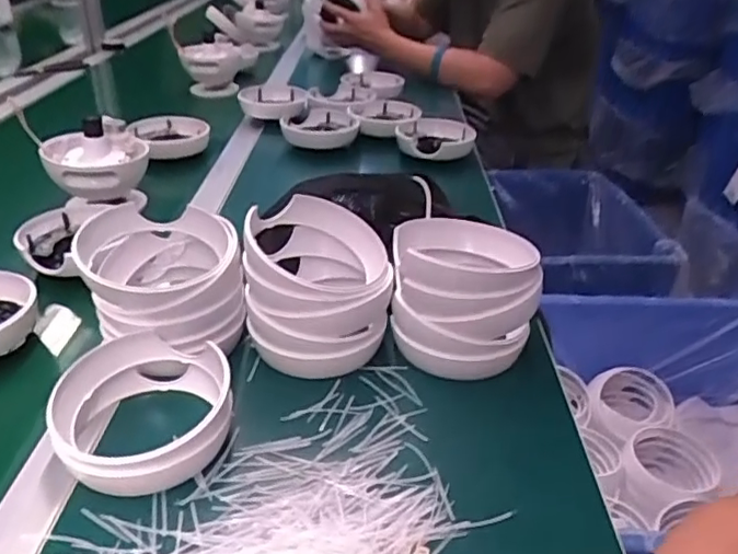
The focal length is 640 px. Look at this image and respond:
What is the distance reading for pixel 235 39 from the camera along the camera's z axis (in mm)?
1630

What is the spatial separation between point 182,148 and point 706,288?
1888mm

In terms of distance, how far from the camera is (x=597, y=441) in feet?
2.89

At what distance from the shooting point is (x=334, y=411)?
0.48m

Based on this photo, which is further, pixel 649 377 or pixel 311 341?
pixel 649 377

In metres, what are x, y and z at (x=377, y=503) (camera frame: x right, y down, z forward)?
(0.005, 0.144, 0.411)

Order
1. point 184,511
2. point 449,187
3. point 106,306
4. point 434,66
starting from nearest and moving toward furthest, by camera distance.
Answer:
point 184,511 → point 106,306 → point 449,187 → point 434,66

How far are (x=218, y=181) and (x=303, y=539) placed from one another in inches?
32.89

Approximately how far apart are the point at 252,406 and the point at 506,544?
8.17 inches

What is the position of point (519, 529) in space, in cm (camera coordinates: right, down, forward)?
(9.5, 15.9, 40.4)

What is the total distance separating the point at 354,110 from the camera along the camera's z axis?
1.08 meters

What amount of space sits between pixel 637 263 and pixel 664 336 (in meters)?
0.20

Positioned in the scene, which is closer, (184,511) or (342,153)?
(184,511)

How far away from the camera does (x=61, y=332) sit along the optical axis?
643 millimetres

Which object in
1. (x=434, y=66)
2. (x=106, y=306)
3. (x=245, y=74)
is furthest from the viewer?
(x=434, y=66)

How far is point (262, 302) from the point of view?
0.50 meters

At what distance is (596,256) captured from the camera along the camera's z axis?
111.0cm

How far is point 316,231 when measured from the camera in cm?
57.1

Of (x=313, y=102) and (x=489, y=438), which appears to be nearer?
(x=489, y=438)

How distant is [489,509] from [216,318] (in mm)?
248

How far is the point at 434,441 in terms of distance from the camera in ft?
1.52

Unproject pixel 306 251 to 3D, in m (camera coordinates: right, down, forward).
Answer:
(-0.056, -0.023, 0.577)

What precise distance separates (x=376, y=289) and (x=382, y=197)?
22.9cm
